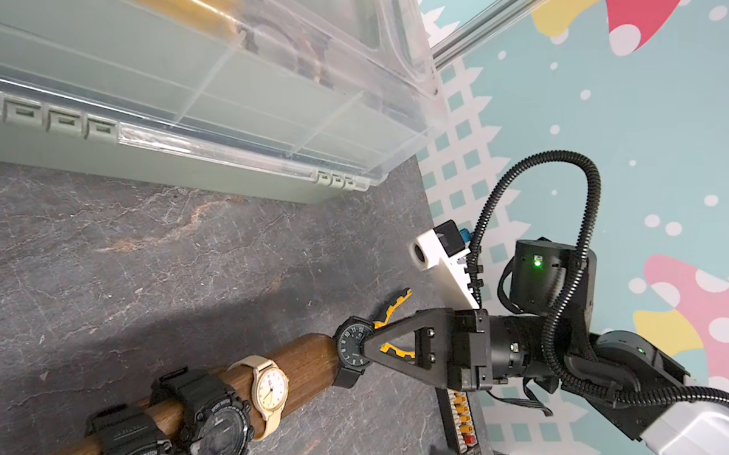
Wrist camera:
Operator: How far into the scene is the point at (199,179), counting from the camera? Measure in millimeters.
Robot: around 359 mm
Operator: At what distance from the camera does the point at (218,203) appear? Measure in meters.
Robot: around 0.430 m
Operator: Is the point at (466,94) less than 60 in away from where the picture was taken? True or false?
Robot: true
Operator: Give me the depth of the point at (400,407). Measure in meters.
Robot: around 0.559 m
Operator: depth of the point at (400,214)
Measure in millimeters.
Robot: around 730 mm
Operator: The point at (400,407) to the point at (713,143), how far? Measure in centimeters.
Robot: around 55.7 cm
